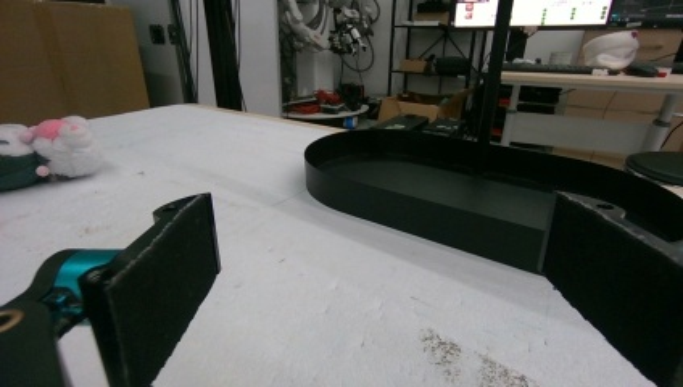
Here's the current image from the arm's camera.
In this picture, how far from the camera is the surface at (459, 278)?
a. 12.0 cm b. 36.4 cm c. 63.5 cm d. 20.9 cm
d
The surface at (319, 76) vs the surface at (337, 171): how much deeper into the scene is the first?
a. 1056.7 cm b. 279.1 cm c. 543.0 cm
b
Who's farther from the camera here, the surface at (140, 305) or the surface at (23, 134)?
a. the surface at (23, 134) b. the surface at (140, 305)
a
Give the depth of the surface at (411, 79) relative to the camera.
a. 327.3 cm b. 2438.3 cm c. 639.2 cm d. 1248.4 cm
a
What distance is the surface at (403, 28) from the camera at?
a. 682.0 cm b. 71.8 cm c. 322.0 cm d. 152.0 cm
c
How far apart, point to point, are the surface at (403, 28) and the surface at (337, 171)?
a. 503.5 cm b. 773.7 cm c. 327.7 cm d. 213.2 cm
c
